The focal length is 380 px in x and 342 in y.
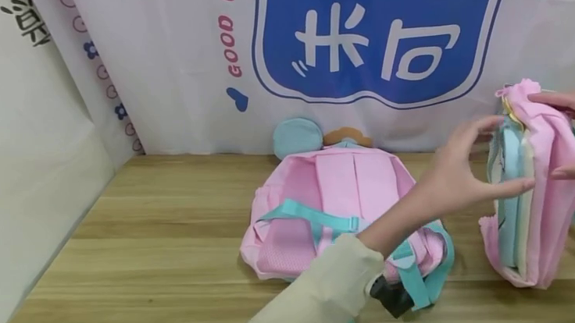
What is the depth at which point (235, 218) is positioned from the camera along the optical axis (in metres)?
0.654

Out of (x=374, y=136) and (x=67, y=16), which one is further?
(x=374, y=136)

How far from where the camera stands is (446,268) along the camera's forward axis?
50.1 cm

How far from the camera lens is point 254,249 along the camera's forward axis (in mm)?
555

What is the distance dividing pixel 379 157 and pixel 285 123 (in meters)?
0.187

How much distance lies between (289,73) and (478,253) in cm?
43.6

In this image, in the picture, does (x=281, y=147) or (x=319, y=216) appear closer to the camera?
(x=319, y=216)

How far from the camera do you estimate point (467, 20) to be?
0.530 m

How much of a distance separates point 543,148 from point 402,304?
0.229 m

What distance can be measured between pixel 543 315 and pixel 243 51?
60.2 cm

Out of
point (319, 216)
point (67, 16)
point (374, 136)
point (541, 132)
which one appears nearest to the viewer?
point (541, 132)

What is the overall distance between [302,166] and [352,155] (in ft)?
0.300

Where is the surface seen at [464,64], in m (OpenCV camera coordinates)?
(0.301, -0.184, 0.590)

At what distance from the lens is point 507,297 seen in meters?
0.496

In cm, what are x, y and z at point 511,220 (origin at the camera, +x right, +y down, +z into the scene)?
(25.9, 7.9, 40.8)

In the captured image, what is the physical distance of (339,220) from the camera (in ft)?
1.688

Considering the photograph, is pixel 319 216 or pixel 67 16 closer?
pixel 319 216

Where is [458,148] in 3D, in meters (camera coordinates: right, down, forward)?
(0.178, -0.013, 0.371)

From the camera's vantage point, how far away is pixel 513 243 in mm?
428

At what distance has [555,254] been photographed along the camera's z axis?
410 millimetres

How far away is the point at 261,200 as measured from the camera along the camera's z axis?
0.631m

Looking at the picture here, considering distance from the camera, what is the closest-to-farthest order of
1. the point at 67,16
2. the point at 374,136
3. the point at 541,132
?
the point at 541,132, the point at 67,16, the point at 374,136

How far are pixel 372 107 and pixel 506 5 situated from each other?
0.956 feet
